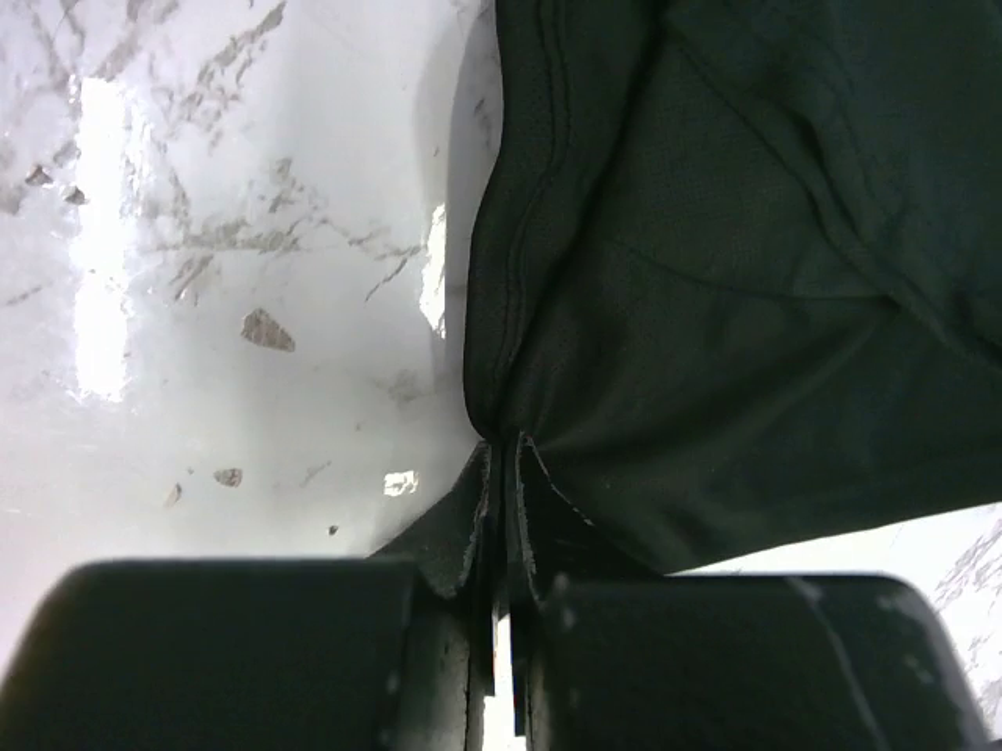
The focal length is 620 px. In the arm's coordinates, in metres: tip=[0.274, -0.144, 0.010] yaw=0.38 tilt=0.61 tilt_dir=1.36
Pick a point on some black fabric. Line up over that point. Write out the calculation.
Black fabric: pixel (736, 305)
Going straight down, the gripper lands at: (500, 451)
Offset right in the picture: about 0.064 m
Offset up in the picture: about 0.031 m
Picture right, in the arm's axes = (cos(yaw), sin(yaw)) = (cos(0.38), sin(0.38)) = (0.929, 0.371)
Picture up, in the arm's axes = (-sin(yaw), cos(yaw)) = (-0.371, 0.929)
Move = offset right * picture right + offset up * picture up = 0.064 * (0.929, 0.371) + 0.031 * (-0.371, 0.929) = (0.048, 0.053) m
Goal = tip + move = (0.274, -0.144) + (0.048, 0.053) = (0.322, -0.091) m
Length of the move = sqrt(0.048^2 + 0.053^2) = 0.072 m
Already lined up (within 0.02 m)? 0.072 >= 0.02, so no
